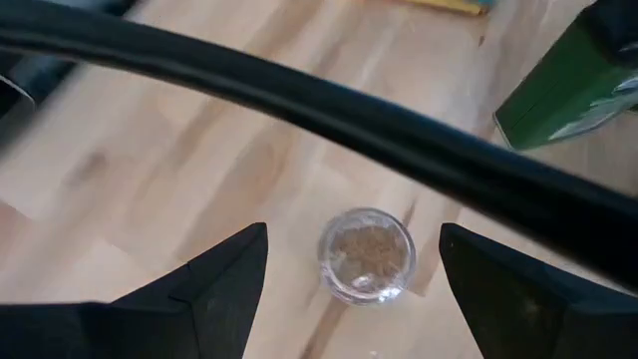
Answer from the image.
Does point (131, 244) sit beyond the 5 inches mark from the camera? Yes.
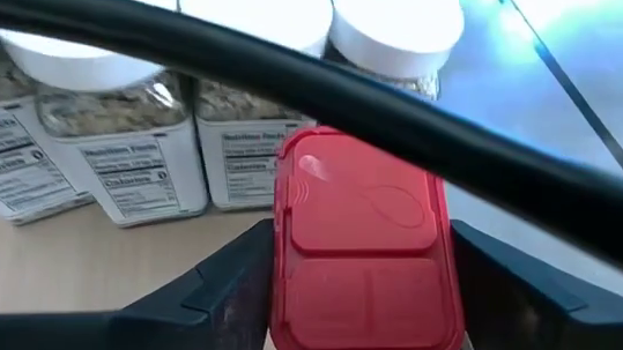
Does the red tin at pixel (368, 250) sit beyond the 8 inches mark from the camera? No.
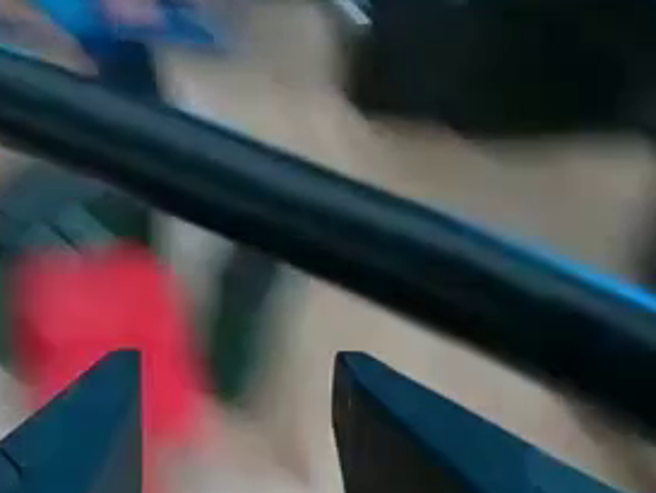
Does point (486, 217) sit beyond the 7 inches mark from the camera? Yes.
